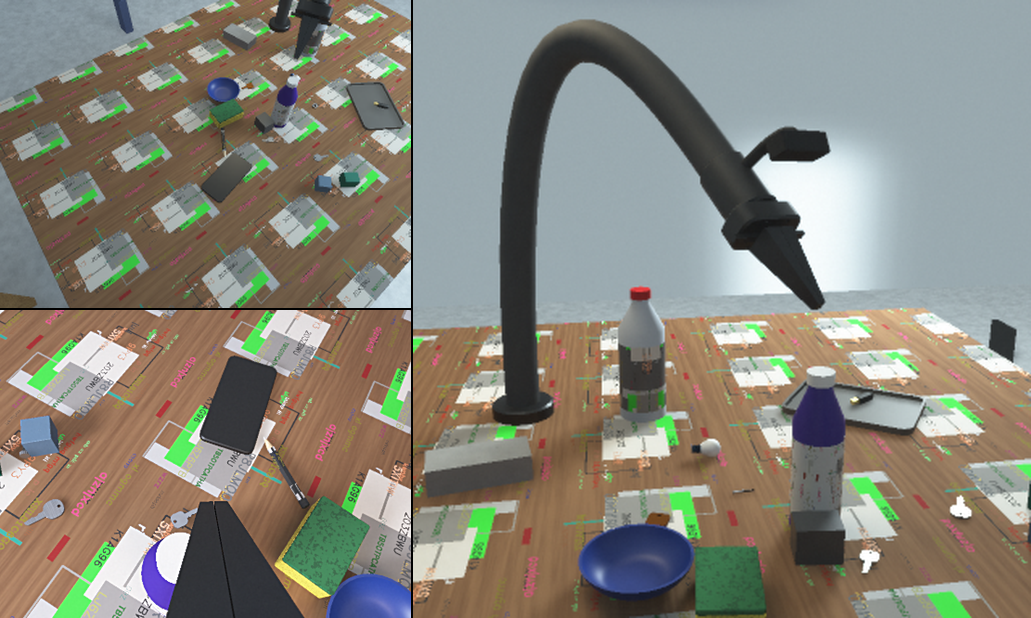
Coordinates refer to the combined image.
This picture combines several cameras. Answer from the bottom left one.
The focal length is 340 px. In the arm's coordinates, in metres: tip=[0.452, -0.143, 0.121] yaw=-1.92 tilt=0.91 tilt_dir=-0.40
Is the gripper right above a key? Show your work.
Key: pixel (182, 518)
Where the gripper would land, going straight down: (199, 549)
Offset right in the image ≈ -0.003 m
Offset up in the image ≈ 0.078 m
Image right, in the arm's axes = (cos(yaw), sin(yaw)) = (cos(-1.92), sin(-1.92)) = (-0.342, -0.940)
Image up, in the arm's axes = (-sin(yaw), cos(yaw)) = (0.940, -0.342)
Move = offset right × image right + offset up × image up = -0.003 × (-0.342, -0.940) + 0.078 × (0.940, -0.342) = (0.074, -0.024) m
Goal = tip + move = (0.452, -0.143) + (0.074, -0.024) = (0.526, -0.167) m
Length of the move = √(0.074² + (-0.024)²) = 0.078 m
Lined up (within 0.02 m)? 0.078 ≥ 0.02, so no
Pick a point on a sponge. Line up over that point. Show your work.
Sponge: pixel (323, 547)
Where the gripper would land, going straight down: (199, 549)
Offset right in the image ≈ 0.147 m
Offset up in the image ≈ 0.033 m
Image right, in the arm's axes = (cos(yaw), sin(yaw)) = (cos(-1.92), sin(-1.92)) = (-0.342, -0.940)
Image up, in the arm's axes = (-sin(yaw), cos(yaw)) = (0.940, -0.342)
Move = offset right × image right + offset up × image up = 0.147 × (-0.342, -0.940) + 0.033 × (0.940, -0.342) = (-0.019, -0.149) m
Goal = tip + move = (0.452, -0.143) + (-0.019, -0.149) = (0.433, -0.292) m
Length of the move = √((-0.019)² + (-0.149)²) = 0.150 m
Already lined up (within 0.02 m)? 0.150 ≥ 0.02, so no
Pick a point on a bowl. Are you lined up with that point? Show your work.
Bowl: pixel (376, 613)
Where the gripper would land, going straight down: (199, 549)
Offset right in the image ≈ 0.209 m
Offset up in the image ≈ -0.033 m
Image right, in the arm's axes = (cos(yaw), sin(yaw)) = (cos(-1.92), sin(-1.92)) = (-0.342, -0.940)
Image up, in the arm's axes = (-sin(yaw), cos(yaw)) = (0.940, -0.342)
Move = offset right × image right + offset up × image up = 0.209 × (-0.342, -0.940) + (-0.033) × (0.940, -0.342) = (-0.102, -0.185) m
Goal = tip + move = (0.452, -0.143) + (-0.102, -0.185) = (0.350, -0.328) m
Length of the move = √((-0.102)² + (-0.185)²) = 0.211 m
Lined up (within 0.02 m)? 0.211 ≥ 0.02, so no
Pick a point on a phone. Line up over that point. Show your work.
Phone: pixel (238, 405)
Where the gripper would land, going straight down: (199, 549)
Offset right in the image ≈ 0.077 m
Offset up in the image ≈ 0.239 m
Image right, in the arm's axes = (cos(yaw), sin(yaw)) = (cos(-1.92), sin(-1.92)) = (-0.342, -0.940)
Image up, in the arm's axes = (-sin(yaw), cos(yaw)) = (0.940, -0.342)
Move = offset right × image right + offset up × image up = 0.077 × (-0.342, -0.940) + 0.239 × (0.940, -0.342) = (0.198, -0.154) m
Goal = tip + move = (0.452, -0.143) + (0.198, -0.154) = (0.650, -0.297) m
Length of the move = √(0.198² + (-0.154)²) = 0.251 m
Already lined up (within 0.02 m)? 0.251 ≥ 0.02, so no
